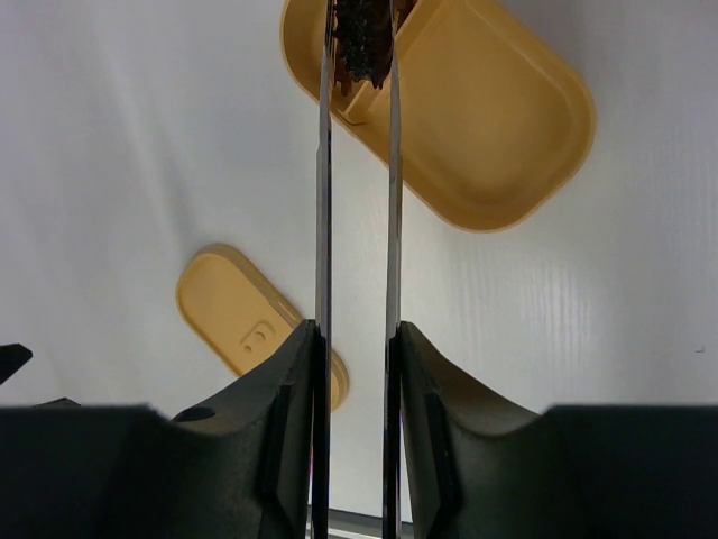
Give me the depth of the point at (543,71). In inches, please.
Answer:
Approximately 10 in
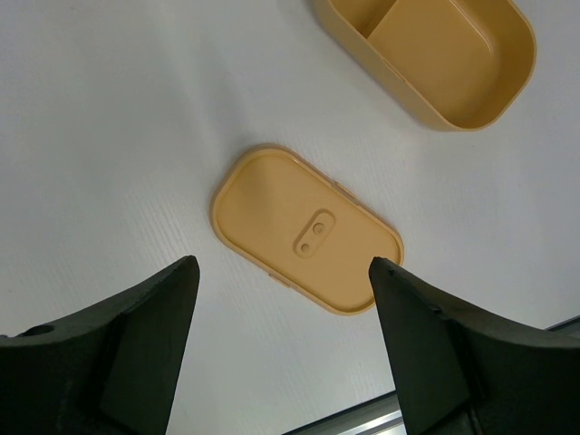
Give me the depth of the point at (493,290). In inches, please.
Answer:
Approximately 15 in
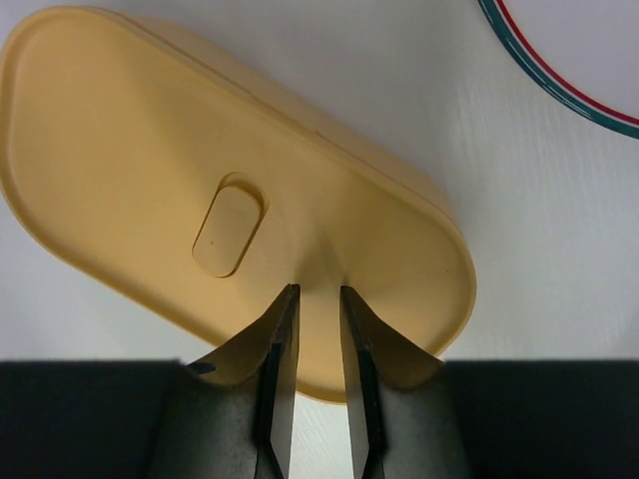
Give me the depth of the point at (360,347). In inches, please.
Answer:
Approximately 4 in
